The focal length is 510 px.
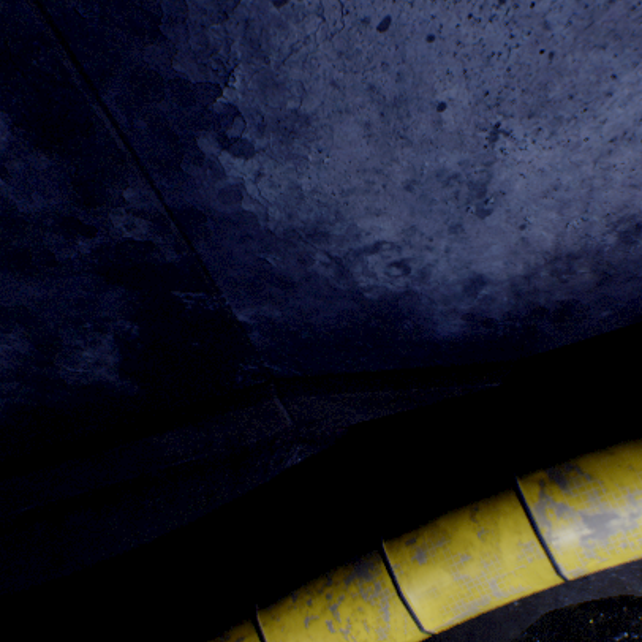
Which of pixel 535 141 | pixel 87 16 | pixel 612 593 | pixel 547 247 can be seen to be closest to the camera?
pixel 87 16

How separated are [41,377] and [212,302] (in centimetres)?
68

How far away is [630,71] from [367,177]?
605 millimetres

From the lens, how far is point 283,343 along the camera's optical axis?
1.91 m

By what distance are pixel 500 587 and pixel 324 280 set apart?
1.09 metres

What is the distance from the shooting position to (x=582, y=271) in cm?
148

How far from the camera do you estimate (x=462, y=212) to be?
1.37 metres

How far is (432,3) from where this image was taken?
1.01 m

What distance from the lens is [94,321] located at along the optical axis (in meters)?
1.72

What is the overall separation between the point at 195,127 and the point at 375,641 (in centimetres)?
154

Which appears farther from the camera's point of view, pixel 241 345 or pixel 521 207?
pixel 241 345

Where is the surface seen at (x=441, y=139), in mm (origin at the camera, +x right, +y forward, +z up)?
(291, 1220, 419)

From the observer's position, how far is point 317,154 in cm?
129

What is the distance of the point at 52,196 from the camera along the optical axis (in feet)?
4.59

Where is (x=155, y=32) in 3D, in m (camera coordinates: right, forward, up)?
(-0.32, 1.12, 0.57)

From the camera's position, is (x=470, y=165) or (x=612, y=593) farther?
(x=612, y=593)

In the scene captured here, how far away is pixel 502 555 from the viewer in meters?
1.39

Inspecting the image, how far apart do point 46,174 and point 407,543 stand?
142 cm

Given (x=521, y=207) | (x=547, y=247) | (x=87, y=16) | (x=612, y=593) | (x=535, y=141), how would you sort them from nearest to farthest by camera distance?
(x=87, y=16)
(x=535, y=141)
(x=521, y=207)
(x=547, y=247)
(x=612, y=593)

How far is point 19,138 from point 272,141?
0.58 meters

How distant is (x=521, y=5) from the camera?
0.99 m

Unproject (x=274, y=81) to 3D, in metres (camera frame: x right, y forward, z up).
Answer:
(-0.09, 1.17, 0.51)
